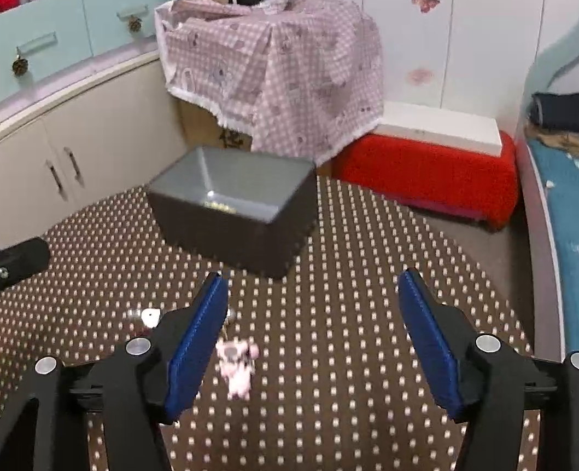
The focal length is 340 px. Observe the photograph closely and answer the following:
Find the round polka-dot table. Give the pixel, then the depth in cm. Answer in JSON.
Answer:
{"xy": [360, 435], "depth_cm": 19.0}

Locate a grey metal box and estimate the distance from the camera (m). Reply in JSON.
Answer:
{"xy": [237, 199], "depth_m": 0.309}

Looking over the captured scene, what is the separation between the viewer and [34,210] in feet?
2.403

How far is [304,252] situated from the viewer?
32.3 centimetres

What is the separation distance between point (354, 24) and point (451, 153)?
615 mm

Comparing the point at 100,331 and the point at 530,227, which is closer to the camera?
the point at 100,331

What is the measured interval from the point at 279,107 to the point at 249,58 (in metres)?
0.159

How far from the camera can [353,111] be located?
48.07 inches

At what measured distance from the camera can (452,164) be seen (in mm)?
1176

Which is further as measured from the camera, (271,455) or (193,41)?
(193,41)

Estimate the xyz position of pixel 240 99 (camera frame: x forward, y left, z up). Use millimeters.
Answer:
(888, 140, 377)

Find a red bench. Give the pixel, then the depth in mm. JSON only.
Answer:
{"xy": [431, 172], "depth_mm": 1245}

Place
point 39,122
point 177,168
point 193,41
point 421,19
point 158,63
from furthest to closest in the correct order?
1. point 421,19
2. point 158,63
3. point 193,41
4. point 39,122
5. point 177,168

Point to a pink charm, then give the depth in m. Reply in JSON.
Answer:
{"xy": [237, 367], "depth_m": 0.231}

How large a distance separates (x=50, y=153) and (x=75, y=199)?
16.4 centimetres

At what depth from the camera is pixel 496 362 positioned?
2.55 inches

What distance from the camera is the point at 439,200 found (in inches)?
51.37

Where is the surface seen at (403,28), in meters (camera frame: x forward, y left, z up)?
(1.225, -0.498, 0.898)

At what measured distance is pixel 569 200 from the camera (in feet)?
2.460

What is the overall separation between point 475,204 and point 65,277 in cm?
137.3

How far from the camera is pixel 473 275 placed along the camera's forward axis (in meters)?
0.276
